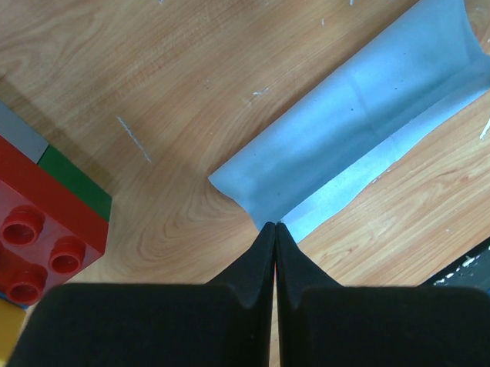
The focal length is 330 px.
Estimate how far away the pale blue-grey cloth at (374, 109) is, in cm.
14.8
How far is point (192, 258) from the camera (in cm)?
17.2
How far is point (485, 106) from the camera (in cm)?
19.0
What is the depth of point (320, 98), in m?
0.146
